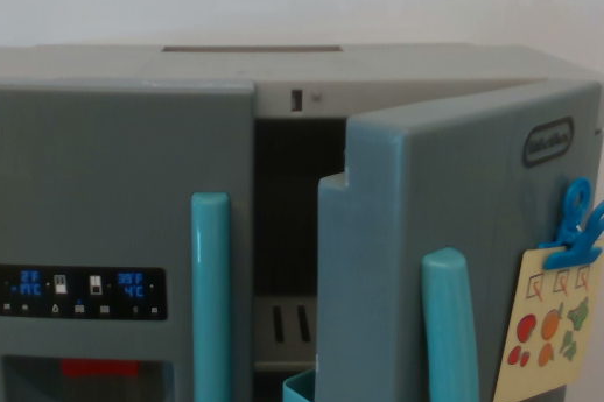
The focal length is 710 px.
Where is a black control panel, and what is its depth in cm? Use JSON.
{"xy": [77, 290], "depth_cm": 34.4}
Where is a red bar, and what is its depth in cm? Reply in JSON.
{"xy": [100, 367], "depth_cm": 38.7}
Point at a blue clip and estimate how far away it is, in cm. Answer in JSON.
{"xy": [571, 219], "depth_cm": 33.1}
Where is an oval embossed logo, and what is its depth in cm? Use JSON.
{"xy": [548, 141], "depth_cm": 31.4}
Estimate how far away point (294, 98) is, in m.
0.346
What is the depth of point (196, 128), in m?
0.327
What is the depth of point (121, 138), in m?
0.326
